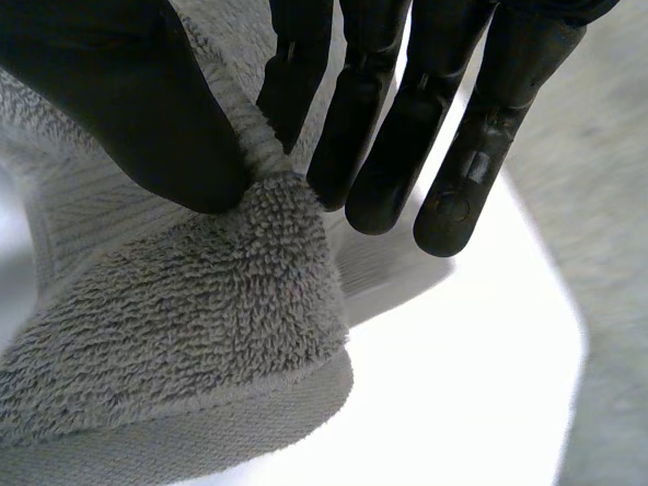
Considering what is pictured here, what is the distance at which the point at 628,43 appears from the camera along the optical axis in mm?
465

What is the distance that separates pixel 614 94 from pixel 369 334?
1.406 ft

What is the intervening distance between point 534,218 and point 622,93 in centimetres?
16.9

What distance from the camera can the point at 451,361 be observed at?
316mm

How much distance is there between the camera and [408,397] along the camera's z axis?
0.883 ft

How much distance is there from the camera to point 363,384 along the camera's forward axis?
9.73 inches

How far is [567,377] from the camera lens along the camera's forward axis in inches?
18.30

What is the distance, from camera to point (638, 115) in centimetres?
47.8

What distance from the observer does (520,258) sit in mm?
500

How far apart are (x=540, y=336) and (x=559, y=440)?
0.101 metres

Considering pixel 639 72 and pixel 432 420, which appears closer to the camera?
pixel 432 420

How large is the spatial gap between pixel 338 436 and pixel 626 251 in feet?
1.552

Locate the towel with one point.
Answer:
(195, 313)

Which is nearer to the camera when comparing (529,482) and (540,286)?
(529,482)

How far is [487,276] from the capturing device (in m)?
0.416

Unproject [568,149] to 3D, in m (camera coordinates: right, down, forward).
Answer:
(0.295, -0.113, 0.526)

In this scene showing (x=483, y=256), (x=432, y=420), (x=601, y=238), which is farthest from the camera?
(x=601, y=238)

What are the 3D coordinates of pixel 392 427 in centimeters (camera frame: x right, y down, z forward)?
(4.0, 10.7, 25.0)
